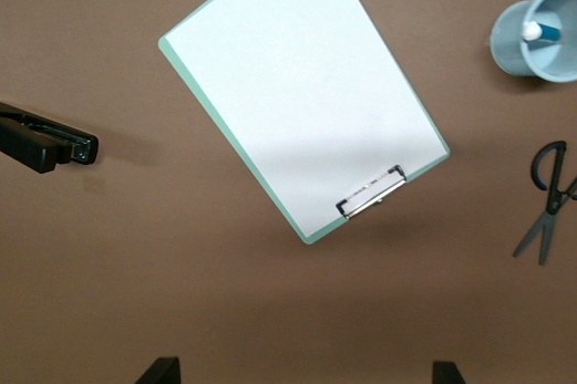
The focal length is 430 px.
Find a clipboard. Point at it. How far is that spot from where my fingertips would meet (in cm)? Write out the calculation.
Where the fingertips would meet: pixel (309, 371), depth ≈ 16.4 cm
Clipboard: pixel (282, 55), depth ≈ 50.3 cm
Forward = object depth − fingertip depth = 50.3 − 16.4 = 33.9 cm
Right of the fingertips ≈ -5.4 cm
Down from the fingertips ≈ -24.8 cm
Distance = √(forward² + right² + down²) = √(33.9² + (-5.4)² + (-24.8)²) = 42.3 cm
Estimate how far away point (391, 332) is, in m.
0.610
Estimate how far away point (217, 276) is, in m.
0.591
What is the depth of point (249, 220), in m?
0.566
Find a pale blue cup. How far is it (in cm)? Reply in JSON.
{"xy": [575, 14], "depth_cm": 44.0}
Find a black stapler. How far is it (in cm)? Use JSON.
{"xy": [31, 138], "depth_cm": 46.0}
